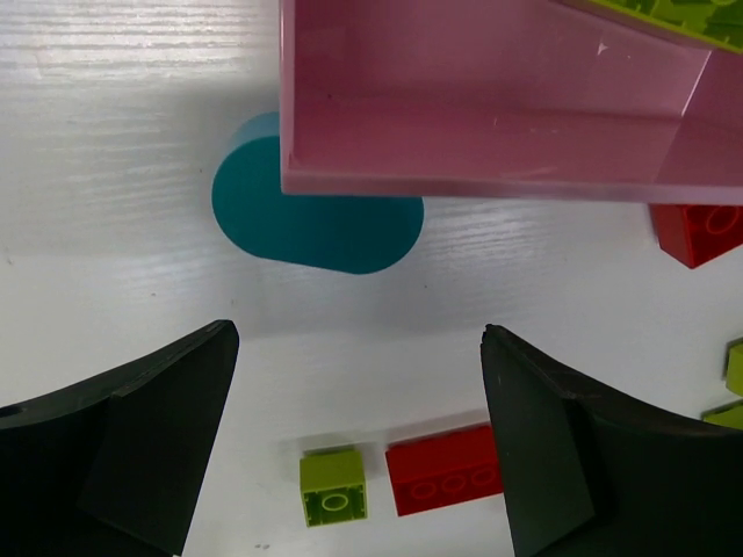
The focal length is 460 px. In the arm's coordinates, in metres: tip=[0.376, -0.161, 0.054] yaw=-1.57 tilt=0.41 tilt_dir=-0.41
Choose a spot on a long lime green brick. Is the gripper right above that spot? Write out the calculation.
Long lime green brick: at (713, 22)
Spot straight below the gripper: (340, 276)
Gap right in the picture ≈ 0.108 m
Gap up in the picture ≈ 0.090 m
Picture right, in the arm's axes = (cos(yaw), sin(yaw)) = (cos(-1.57), sin(-1.57)) = (0.001, -1.000)
Picture up, in the arm's axes = (-sin(yaw), cos(yaw)) = (1.000, 0.001)
Move = gap right × picture right + gap up × picture up = 0.108 × (0.001, -1.000) + 0.090 × (1.000, 0.001) = (0.090, -0.108) m
Goal = tip + move = (0.376, -0.161) + (0.090, -0.108) = (0.466, -0.269) m
Distance to move = √(0.090² + (-0.108)²) = 0.141 m
Lined up (within 0.02 m)? 0.141 ≥ 0.02, so no
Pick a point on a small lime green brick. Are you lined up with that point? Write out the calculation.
Small lime green brick: at (331, 476)
Spot straight below the gripper: (340, 276)
Gap right in the picture ≈ -0.008 m
Gap up in the picture ≈ -0.104 m
Picture right, in the arm's axes = (cos(yaw), sin(yaw)) = (cos(-1.57), sin(-1.57)) = (0.001, -1.000)
Picture up, in the arm's axes = (-sin(yaw), cos(yaw)) = (1.000, 0.001)
Move = gap right × picture right + gap up × picture up = -0.008 × (0.001, -1.000) + (-0.104) × (1.000, 0.001) = (-0.104, 0.008) m
Goal = tip + move = (0.376, -0.161) + (-0.104, 0.008) = (0.272, -0.153) m
Distance to move = √((-0.104)² + 0.008²) = 0.104 m
Lined up (within 0.02 m)? 0.104 ≥ 0.02, so no
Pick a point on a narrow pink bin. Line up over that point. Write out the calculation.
Narrow pink bin: at (413, 98)
Spot straight below the gripper: (340, 276)
Gap right in the picture ≈ 0.026 m
Gap up in the picture ≈ 0.068 m
Picture right, in the arm's axes = (cos(yaw), sin(yaw)) = (cos(-1.57), sin(-1.57)) = (0.001, -1.000)
Picture up, in the arm's axes = (-sin(yaw), cos(yaw)) = (1.000, 0.001)
Move = gap right × picture right + gap up × picture up = 0.026 × (0.001, -1.000) + 0.068 × (1.000, 0.001) = (0.068, -0.026) m
Goal = tip + move = (0.376, -0.161) + (0.068, -0.026) = (0.444, -0.187) m
Distance to move = √(0.068² + (-0.026)²) = 0.073 m
Lined up already (within 0.02 m)? 0.073 ≥ 0.02, so no
